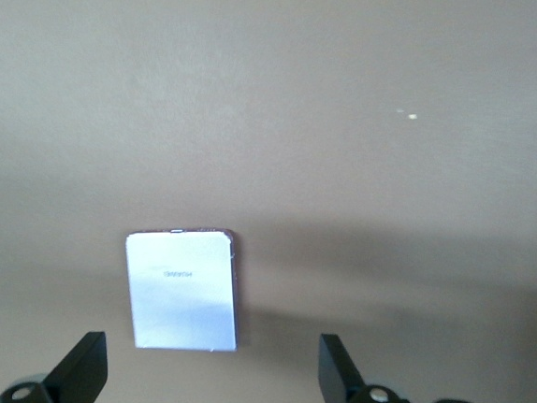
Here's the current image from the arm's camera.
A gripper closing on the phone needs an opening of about 7.5 cm.
